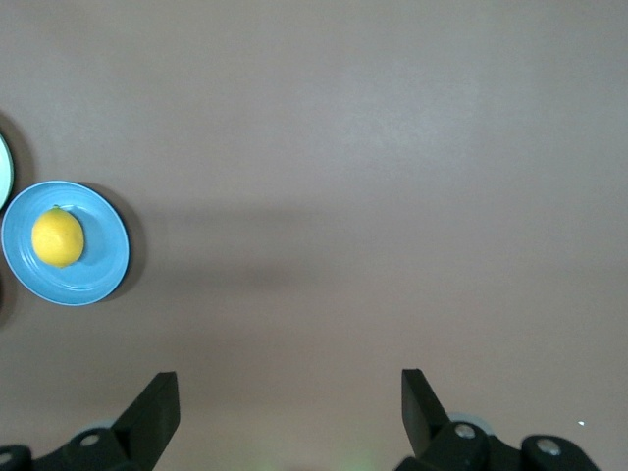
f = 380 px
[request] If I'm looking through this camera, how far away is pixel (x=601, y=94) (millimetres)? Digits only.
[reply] 540
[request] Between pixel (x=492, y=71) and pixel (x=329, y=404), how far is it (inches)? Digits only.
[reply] 23.0
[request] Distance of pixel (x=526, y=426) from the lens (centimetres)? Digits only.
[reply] 65.0
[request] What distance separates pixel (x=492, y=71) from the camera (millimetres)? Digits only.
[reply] 539
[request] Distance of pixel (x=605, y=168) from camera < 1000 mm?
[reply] yes
